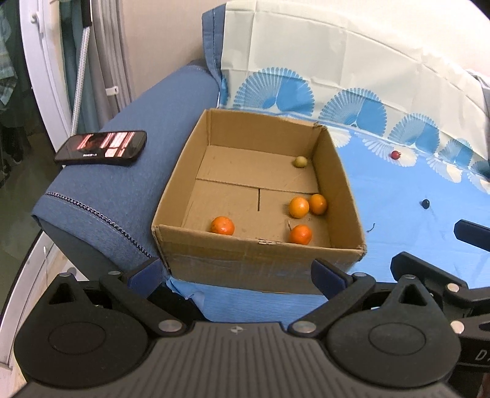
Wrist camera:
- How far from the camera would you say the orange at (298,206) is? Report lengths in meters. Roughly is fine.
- 0.41 m
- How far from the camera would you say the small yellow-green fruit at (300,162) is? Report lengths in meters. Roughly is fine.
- 0.52 m
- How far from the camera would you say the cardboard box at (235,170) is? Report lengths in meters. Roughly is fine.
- 0.50 m
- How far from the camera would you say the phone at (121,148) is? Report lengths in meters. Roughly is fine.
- 0.30 m
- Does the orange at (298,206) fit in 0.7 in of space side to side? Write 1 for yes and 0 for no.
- 0
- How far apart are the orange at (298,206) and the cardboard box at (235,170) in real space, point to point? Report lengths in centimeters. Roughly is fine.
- 17 cm
